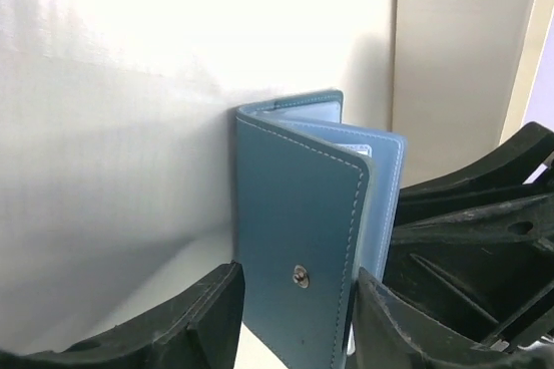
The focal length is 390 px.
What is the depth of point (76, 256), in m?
0.124
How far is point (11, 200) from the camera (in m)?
0.103
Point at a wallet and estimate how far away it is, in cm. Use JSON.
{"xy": [318, 177], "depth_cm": 12.8}
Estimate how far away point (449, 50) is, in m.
0.242
